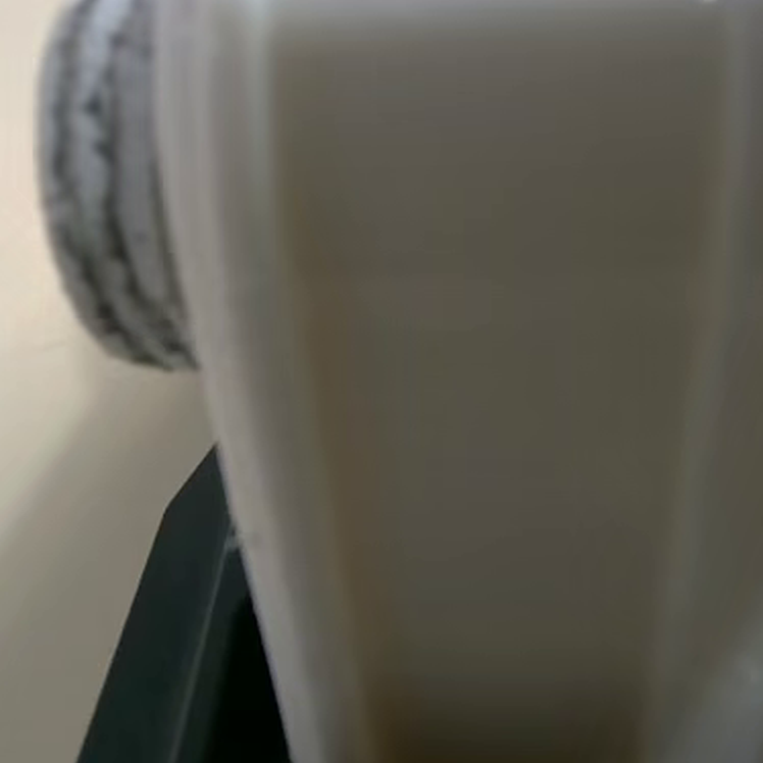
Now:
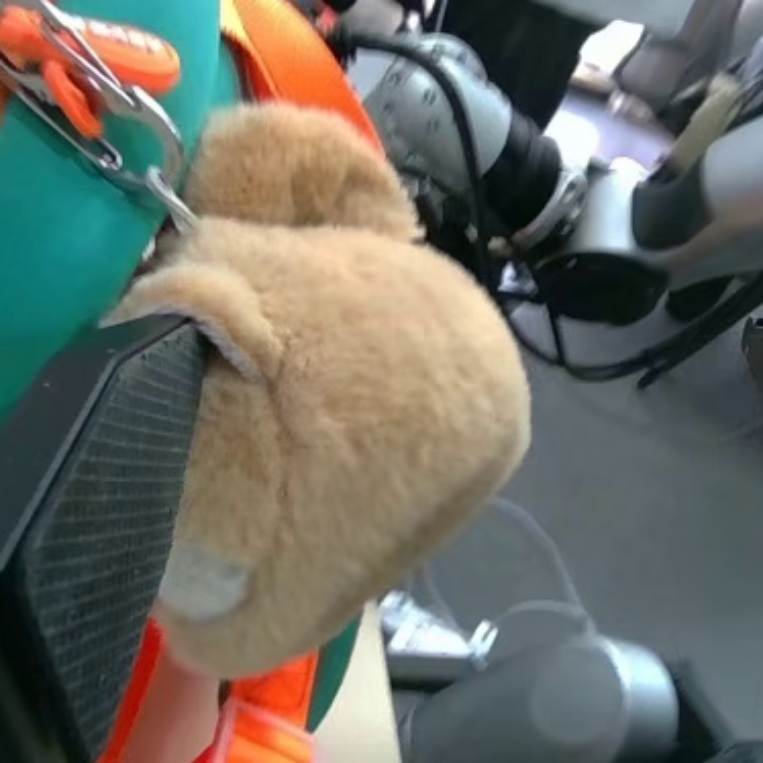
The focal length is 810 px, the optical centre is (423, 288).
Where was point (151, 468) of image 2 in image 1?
on the gripper
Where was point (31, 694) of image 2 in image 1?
on the gripper
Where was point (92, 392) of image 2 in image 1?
on the gripper
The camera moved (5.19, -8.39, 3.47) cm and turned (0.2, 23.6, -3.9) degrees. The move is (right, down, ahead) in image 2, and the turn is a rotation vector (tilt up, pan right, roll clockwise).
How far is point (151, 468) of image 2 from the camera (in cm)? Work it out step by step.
In image 1: it moves with the camera, so can't triangulate
Estimated depth ≈ 8.4 cm
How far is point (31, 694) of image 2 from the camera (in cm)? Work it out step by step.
In image 1: it moves with the camera, so can't triangulate
Estimated depth ≈ 6.2 cm
